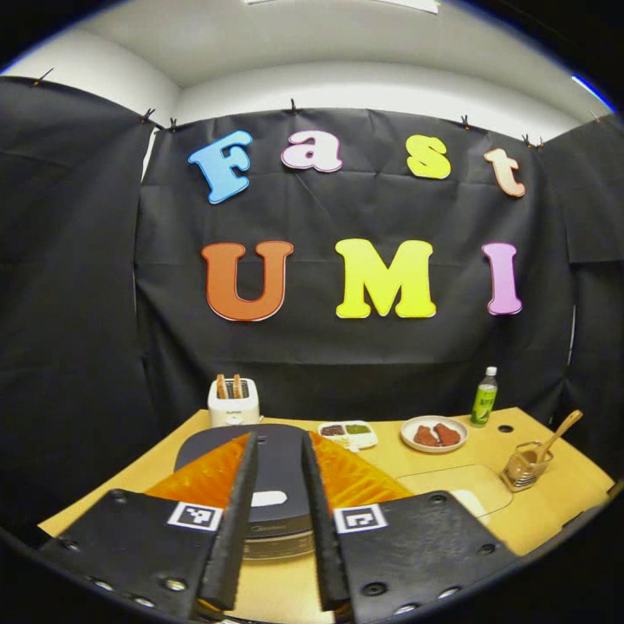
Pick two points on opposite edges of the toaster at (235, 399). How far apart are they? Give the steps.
Physical span ~ 11.6 cm
Endpoints: (207, 402), (258, 397)
Span in pixels = sqrt((258 - 207)**2 + (402 - 397)**2) = 51 px
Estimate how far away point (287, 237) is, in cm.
84.6
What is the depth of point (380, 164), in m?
0.784
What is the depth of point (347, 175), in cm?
80.7
